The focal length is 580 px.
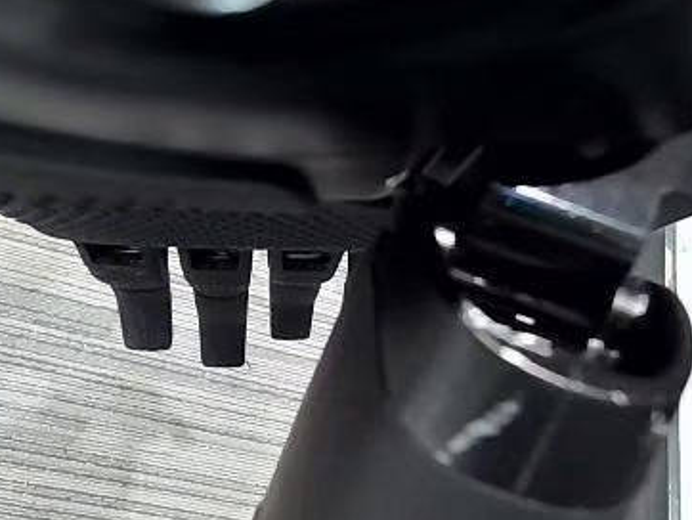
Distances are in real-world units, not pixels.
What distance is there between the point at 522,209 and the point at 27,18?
0.055 metres

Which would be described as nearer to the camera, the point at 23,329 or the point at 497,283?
the point at 497,283

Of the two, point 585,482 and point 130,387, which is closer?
point 585,482

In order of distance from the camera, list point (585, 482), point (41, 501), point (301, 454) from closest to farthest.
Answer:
1. point (585, 482)
2. point (301, 454)
3. point (41, 501)

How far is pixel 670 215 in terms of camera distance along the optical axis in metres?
0.076

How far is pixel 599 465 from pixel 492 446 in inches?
0.47

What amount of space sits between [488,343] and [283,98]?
37 millimetres

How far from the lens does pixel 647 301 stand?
0.074 metres

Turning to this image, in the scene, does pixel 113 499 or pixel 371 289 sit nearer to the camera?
pixel 371 289

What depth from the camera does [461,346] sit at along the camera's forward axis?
72 millimetres

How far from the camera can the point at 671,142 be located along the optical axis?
2.89 inches

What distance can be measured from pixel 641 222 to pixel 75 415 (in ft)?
1.901

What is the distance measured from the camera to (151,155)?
6.6 centimetres

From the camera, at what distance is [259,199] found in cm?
7.3

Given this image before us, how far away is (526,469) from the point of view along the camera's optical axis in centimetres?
6.9

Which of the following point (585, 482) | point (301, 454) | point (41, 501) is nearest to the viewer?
point (585, 482)

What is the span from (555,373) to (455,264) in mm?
18

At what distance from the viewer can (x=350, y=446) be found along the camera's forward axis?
0.084 meters

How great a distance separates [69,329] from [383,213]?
0.559 metres

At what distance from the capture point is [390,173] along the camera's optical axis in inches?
2.77

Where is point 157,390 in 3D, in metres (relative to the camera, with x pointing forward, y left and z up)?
(0.570, 0.193, -0.134)

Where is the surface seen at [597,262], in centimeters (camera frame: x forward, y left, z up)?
(7.2, -3.0, -0.1)

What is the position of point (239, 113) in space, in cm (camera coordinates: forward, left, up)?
(6.3, 1.1, 1.5)
